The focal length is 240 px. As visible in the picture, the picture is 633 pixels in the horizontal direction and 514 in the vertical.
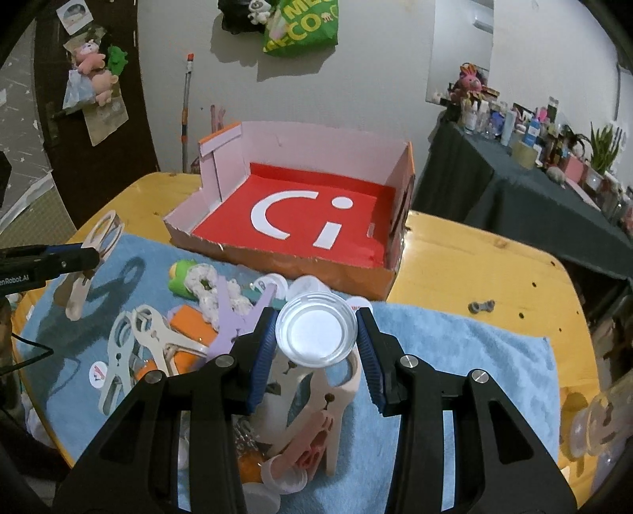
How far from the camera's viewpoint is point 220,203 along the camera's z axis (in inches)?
14.68

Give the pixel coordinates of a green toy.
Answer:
(180, 276)

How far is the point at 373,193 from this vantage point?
374mm

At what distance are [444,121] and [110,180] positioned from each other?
6.244 feet

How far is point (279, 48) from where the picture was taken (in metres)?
0.766

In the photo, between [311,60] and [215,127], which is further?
[215,127]

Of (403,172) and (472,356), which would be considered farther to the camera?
(403,172)

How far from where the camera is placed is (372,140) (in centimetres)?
32.0

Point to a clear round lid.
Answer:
(317, 334)

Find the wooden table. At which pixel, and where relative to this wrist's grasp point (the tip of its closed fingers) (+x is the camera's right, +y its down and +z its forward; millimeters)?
(495, 276), offset (251, -2, 143)

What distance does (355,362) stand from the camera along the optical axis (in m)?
0.182

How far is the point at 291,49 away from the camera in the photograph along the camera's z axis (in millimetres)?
781

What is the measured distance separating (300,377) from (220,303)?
0.268 feet

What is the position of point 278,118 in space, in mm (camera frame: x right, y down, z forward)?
(-188, -692, 1120)

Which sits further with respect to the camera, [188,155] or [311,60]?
[188,155]

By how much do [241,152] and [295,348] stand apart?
0.376 meters

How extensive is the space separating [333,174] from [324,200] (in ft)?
0.156

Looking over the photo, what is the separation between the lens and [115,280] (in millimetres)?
242

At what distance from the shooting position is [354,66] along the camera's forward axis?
33.82 inches

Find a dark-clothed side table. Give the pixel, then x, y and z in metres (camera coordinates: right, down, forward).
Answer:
(514, 190), at (0.487, -0.151, 0.435)

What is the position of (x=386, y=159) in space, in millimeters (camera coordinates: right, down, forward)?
(106, -136, 331)
